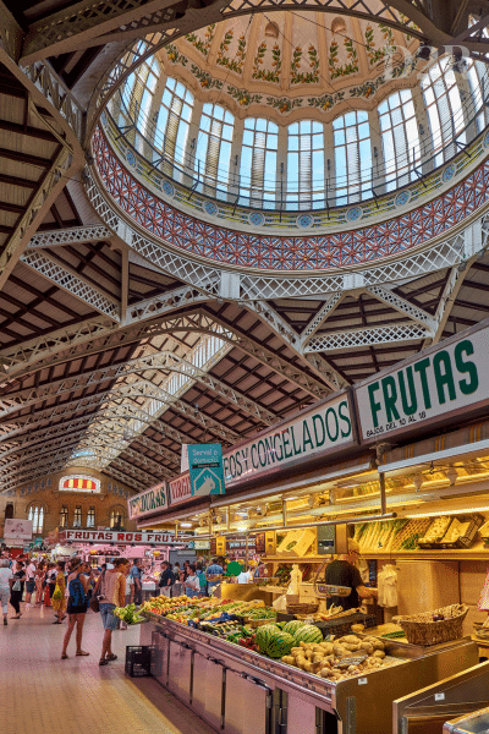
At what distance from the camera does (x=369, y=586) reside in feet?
23.4

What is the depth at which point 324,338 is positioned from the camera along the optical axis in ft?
57.6

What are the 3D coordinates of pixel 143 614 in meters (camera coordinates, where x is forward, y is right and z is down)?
(9.38, -1.63, 4.01)

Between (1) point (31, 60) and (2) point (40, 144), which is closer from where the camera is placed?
(1) point (31, 60)

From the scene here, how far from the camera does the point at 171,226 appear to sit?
15.7 m

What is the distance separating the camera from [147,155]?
1625 cm

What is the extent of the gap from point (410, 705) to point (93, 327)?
1360 centimetres

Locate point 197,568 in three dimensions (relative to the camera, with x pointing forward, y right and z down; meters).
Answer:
(23.25, -1.89, 8.07)

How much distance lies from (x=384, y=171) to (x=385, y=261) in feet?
11.2

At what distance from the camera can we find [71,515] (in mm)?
50844

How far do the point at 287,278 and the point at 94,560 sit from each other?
2349cm

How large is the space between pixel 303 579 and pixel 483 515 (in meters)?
4.36

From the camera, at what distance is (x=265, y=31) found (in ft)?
61.0

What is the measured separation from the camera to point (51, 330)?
51.7 feet

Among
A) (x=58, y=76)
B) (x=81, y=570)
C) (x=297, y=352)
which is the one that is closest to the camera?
(x=58, y=76)

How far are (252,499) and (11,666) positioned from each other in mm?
4797

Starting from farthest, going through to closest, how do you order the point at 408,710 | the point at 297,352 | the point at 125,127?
the point at 297,352 → the point at 125,127 → the point at 408,710

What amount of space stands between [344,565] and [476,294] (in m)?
10.8

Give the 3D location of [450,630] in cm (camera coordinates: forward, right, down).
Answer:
(428, 152, 194)

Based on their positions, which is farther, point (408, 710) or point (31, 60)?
point (31, 60)

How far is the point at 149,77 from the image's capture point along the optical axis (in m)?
16.2

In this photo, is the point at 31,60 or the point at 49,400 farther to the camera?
the point at 49,400

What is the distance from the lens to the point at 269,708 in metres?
4.52
